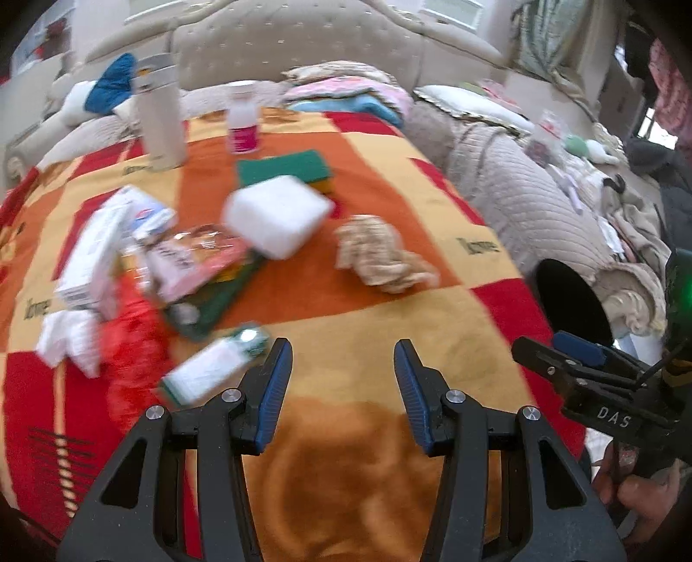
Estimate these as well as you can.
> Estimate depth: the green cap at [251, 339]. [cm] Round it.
15 cm
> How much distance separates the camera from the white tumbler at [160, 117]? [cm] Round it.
23 cm
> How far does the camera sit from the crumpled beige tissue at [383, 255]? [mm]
200 mm
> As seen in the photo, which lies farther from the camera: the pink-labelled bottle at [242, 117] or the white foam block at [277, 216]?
the pink-labelled bottle
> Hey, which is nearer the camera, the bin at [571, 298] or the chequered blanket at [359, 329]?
the chequered blanket
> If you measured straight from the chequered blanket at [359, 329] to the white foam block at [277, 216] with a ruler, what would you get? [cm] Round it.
10 cm
